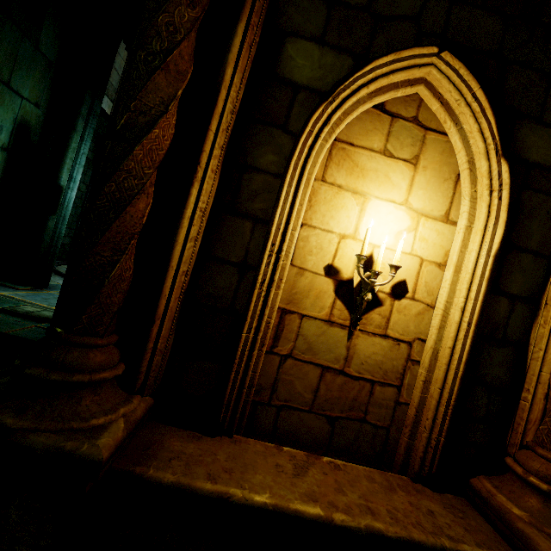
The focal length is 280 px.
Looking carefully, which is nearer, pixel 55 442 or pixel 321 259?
pixel 55 442

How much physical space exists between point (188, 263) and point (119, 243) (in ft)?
1.82

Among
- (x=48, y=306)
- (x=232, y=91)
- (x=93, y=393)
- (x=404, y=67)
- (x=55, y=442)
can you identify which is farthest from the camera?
(x=48, y=306)

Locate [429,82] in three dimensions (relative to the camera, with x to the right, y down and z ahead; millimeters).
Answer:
(1527, -1921, 2738)

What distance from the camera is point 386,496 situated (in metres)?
2.30

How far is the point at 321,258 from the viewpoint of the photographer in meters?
2.76

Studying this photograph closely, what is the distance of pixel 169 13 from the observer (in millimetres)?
2049

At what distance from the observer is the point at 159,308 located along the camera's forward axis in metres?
2.32

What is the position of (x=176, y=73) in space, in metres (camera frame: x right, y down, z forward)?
(-0.78, -1.59, 2.18)

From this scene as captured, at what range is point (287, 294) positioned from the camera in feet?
9.01

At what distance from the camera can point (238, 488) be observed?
6.39 ft

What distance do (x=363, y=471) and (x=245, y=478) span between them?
1192mm

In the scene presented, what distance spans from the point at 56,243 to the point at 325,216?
6874mm

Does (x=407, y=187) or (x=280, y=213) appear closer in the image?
(x=280, y=213)

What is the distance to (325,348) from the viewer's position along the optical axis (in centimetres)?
277

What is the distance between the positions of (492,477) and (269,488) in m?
2.21

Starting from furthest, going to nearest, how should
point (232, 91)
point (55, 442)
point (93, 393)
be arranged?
point (232, 91) → point (93, 393) → point (55, 442)

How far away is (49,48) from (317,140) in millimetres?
6968

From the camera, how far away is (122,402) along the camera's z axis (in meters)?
2.16

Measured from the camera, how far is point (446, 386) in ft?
8.63

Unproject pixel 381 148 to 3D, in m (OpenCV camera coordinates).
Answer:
(1.08, -1.29, 2.80)

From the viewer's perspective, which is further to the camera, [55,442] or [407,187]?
[407,187]

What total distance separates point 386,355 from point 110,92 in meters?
13.1
